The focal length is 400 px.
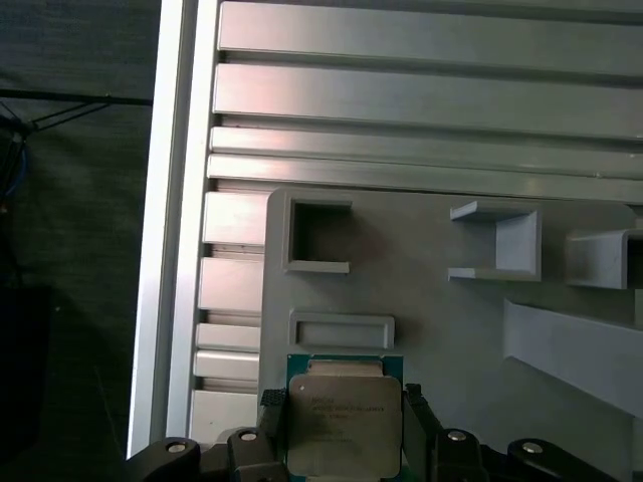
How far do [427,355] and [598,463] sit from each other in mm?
118

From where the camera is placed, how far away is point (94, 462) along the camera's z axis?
3.505 feet

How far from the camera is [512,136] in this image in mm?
242

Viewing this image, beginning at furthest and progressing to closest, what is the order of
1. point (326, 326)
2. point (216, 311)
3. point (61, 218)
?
point (61, 218) > point (216, 311) > point (326, 326)

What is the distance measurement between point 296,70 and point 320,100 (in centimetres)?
2.4

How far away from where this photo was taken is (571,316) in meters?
0.176

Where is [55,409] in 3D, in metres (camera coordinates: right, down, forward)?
(-0.718, 0.447, 1.072)

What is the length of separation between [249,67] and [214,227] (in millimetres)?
101

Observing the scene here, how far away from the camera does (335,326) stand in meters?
0.222

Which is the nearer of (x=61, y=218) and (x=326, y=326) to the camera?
(x=326, y=326)

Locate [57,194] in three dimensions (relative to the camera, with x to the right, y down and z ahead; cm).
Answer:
(-73.4, -14.3, 110.6)

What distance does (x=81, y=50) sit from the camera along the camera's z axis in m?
1.131

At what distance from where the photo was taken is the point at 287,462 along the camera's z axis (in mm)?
147

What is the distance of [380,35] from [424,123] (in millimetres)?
61

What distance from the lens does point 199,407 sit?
237 millimetres

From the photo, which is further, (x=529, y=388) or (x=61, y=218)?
(x=61, y=218)

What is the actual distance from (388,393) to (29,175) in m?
1.302

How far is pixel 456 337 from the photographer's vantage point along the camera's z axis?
231mm

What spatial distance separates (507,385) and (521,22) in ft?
0.722

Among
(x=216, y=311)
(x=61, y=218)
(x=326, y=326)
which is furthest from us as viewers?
(x=61, y=218)

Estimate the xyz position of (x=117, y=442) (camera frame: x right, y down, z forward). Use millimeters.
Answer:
(-550, 535, 1070)

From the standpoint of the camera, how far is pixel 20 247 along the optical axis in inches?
43.18

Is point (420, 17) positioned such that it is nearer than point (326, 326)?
No
